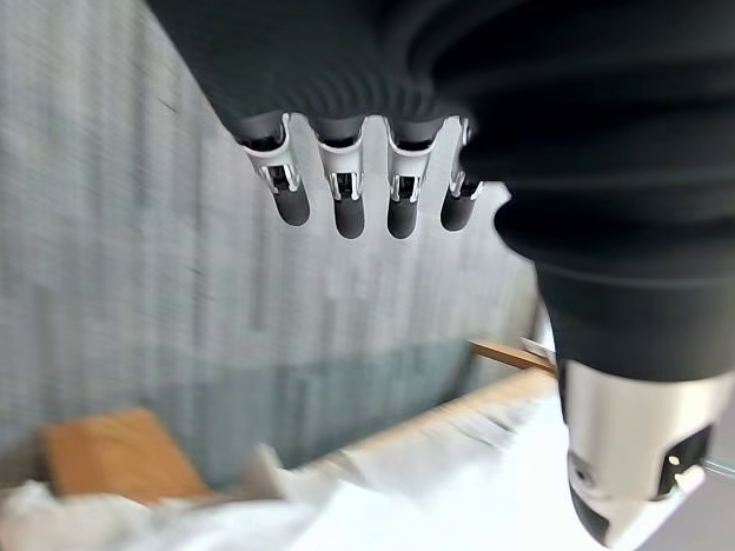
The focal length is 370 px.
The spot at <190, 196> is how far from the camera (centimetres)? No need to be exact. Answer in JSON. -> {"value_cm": 63}
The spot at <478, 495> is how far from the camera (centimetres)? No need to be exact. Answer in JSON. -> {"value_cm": 45}
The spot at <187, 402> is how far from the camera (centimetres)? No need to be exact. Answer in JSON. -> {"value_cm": 69}
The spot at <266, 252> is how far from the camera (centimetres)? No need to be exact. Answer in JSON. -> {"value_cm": 74}
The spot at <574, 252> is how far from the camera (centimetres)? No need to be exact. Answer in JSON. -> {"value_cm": 6}
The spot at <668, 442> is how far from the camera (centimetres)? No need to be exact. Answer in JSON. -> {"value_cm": 7}
